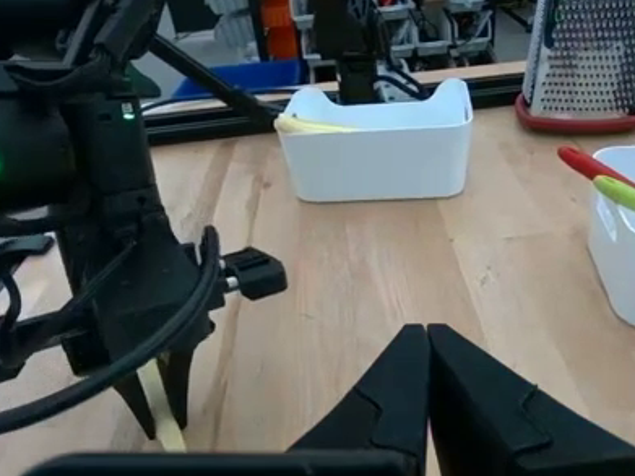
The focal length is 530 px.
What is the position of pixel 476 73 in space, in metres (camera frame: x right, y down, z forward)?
(0.244, -0.251, 0.793)

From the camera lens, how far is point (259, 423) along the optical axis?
340 millimetres

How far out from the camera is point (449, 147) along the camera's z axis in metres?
0.497

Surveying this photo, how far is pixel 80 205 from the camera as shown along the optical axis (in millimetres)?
260

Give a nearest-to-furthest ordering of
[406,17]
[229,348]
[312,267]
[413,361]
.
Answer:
[413,361], [229,348], [312,267], [406,17]

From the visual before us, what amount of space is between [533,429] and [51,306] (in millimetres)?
493

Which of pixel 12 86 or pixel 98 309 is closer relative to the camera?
pixel 12 86

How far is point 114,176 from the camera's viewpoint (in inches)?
10.36

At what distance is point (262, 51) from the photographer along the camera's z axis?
8.771 feet

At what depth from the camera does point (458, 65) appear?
2288 millimetres

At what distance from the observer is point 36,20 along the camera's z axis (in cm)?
25.9

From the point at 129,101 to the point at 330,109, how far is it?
0.359 m

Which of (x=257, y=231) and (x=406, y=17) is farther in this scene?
(x=406, y=17)

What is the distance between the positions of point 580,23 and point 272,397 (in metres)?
0.512

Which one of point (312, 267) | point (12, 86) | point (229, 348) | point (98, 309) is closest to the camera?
point (12, 86)

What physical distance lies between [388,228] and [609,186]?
212mm

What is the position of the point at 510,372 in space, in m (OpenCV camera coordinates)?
(0.030, 0.021, 0.077)

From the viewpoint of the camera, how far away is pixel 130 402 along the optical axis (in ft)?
1.053

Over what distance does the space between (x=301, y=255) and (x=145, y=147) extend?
0.231 m

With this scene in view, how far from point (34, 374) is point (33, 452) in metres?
0.075

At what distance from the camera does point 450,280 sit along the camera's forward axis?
0.427m

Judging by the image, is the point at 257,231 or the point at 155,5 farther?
the point at 257,231

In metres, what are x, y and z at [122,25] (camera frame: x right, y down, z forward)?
(-0.089, -0.098, 0.255)
